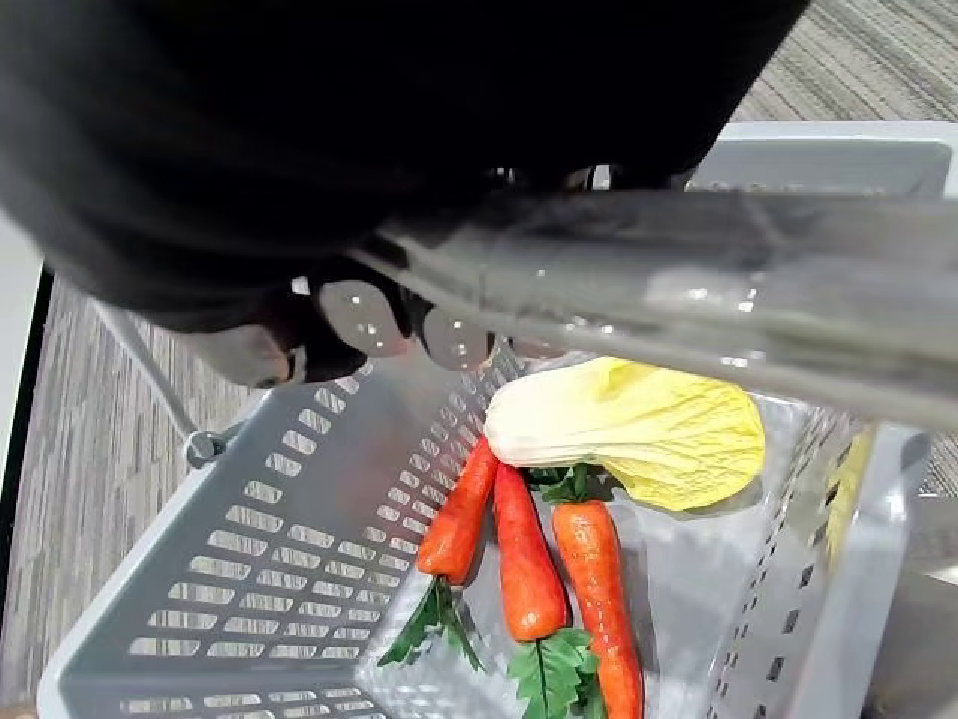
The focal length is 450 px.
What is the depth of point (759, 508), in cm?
27.4
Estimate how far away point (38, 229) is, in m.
0.06
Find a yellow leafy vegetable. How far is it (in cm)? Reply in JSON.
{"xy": [680, 435], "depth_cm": 26.8}
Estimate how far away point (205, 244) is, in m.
0.06
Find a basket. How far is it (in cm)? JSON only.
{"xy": [258, 605], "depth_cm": 26.0}
